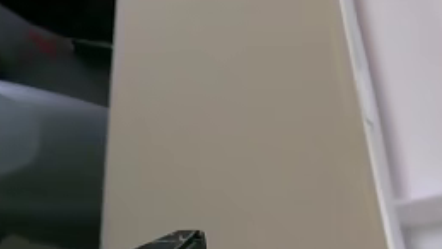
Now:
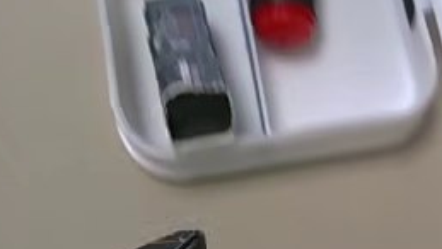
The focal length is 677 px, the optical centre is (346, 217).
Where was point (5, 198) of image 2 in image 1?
out of view
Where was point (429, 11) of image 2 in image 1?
out of view
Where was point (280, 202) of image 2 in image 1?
out of view
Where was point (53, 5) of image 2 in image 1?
out of view
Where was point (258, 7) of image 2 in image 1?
out of view
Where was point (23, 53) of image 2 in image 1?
out of view
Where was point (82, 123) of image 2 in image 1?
out of view
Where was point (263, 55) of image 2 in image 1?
out of view
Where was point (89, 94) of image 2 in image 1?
out of view
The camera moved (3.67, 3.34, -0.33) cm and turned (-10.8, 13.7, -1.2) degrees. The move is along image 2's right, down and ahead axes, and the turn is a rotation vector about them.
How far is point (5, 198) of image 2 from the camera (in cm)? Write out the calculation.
In image 1: out of view, so can't triangulate
Estimated depth ≈ 17.3 cm
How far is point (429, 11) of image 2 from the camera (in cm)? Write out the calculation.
In image 1: out of view, so can't triangulate
Estimated depth ≈ 19.0 cm
